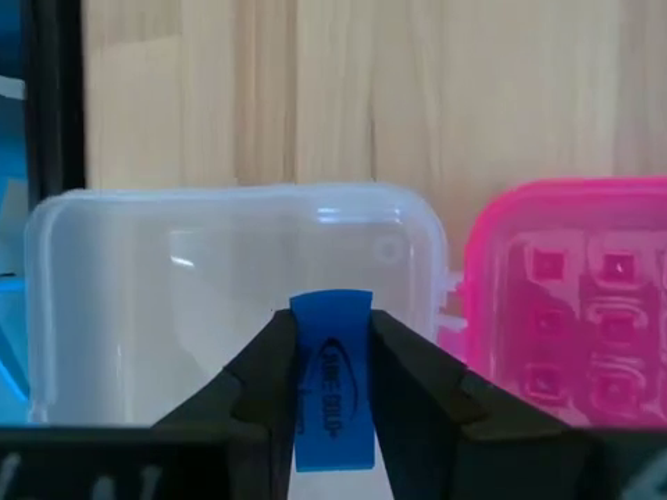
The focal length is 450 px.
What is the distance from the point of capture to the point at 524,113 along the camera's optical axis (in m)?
0.136

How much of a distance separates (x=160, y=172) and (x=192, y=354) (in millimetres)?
72

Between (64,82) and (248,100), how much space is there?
3.33 inches

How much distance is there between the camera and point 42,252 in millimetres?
180

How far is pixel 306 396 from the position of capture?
9.5 cm

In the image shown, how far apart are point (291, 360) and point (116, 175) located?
0.137 metres

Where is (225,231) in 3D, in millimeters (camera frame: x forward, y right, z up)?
(163, -40, 7)

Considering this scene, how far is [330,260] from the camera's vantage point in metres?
0.154

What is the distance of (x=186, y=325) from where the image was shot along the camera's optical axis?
0.560 feet

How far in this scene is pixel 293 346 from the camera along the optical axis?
0.080m

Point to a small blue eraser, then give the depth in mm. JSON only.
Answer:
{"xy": [331, 378], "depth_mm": 95}

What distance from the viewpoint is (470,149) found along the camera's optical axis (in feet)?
0.460

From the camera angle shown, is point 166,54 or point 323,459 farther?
point 166,54

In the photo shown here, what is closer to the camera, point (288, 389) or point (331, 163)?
point (288, 389)

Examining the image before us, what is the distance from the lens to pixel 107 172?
17.4 cm

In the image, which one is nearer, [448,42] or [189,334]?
[448,42]

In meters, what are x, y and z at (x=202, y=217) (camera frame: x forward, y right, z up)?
(0.165, -0.050, 0.012)
